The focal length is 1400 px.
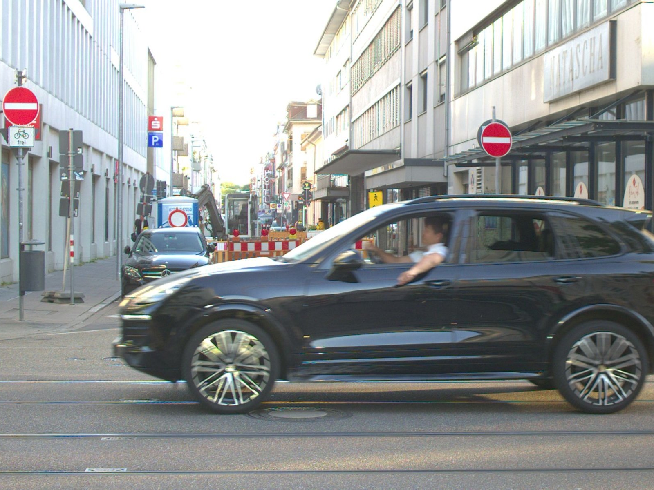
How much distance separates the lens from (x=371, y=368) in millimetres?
10885

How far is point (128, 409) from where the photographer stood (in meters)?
11.1

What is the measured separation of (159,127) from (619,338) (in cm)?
6685

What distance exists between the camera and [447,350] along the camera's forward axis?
10855 mm

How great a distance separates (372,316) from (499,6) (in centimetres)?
2637

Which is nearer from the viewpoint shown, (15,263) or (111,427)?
(111,427)

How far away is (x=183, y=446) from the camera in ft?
31.0

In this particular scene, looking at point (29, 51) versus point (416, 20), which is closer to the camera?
point (29, 51)

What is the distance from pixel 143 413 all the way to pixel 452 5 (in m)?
36.3

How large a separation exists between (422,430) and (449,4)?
36.8 meters

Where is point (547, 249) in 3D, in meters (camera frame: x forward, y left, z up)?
(12.09, -1.91, -0.04)

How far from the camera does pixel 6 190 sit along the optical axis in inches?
1130

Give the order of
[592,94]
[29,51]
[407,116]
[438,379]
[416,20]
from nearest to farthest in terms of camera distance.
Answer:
[438,379], [592,94], [29,51], [416,20], [407,116]

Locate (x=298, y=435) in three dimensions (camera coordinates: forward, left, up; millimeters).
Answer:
(10041, 203, -1359)

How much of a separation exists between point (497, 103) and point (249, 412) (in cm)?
2621

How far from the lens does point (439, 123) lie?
47279mm

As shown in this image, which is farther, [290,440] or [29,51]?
[29,51]

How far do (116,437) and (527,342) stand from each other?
331 centimetres

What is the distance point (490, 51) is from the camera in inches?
1521

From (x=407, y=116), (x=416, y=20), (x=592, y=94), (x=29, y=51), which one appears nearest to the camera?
(x=592, y=94)

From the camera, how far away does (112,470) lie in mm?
8604

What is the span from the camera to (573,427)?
34.2 feet

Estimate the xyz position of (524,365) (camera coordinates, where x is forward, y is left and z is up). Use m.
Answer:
(10.84, -1.53, -0.93)
